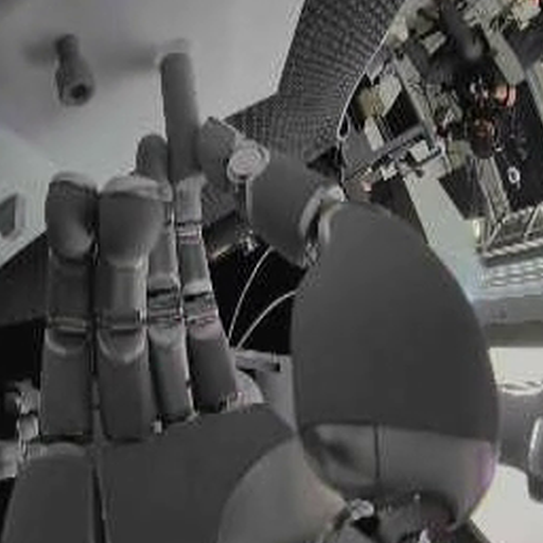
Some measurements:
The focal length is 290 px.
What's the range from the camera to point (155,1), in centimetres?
roughly 8.3 centimetres
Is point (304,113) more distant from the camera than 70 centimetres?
no
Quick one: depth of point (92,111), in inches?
roughly 4.5 inches
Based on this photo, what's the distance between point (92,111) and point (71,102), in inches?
roughly 2.0 inches
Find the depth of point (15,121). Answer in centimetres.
roughly 8.4 centimetres
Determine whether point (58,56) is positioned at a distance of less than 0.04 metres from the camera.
no
